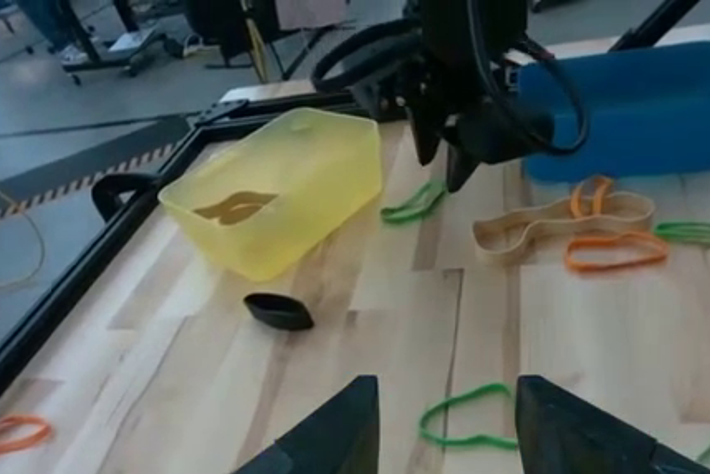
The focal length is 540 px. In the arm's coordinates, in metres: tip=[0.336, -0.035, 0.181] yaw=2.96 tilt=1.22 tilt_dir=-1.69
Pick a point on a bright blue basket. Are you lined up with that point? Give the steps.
Bright blue basket: at (690, 106)
Going straight down, the gripper lands: below the picture
Error right in the picture: about 0.208 m
Error up in the picture: about 0.362 m
Picture right, in the arm's axes = (cos(yaw), sin(yaw)) = (cos(2.96), sin(2.96)) = (-0.984, 0.181)
Picture up, in the arm's axes = (-sin(yaw), cos(yaw)) = (-0.181, -0.984)
Move = error right * picture right + error up * picture up = 0.208 * (-0.984, 0.181) + 0.362 * (-0.181, -0.984) = (-0.270, -0.319) m
New position = tip + move = (0.336, -0.035) + (-0.270, -0.319) = (0.066, -0.354) m
Distance to move = sqrt((-0.270)^2 + (-0.319)^2) = 0.418 m
Lined up (within 0.02 m)? 0.418 >= 0.02, so no
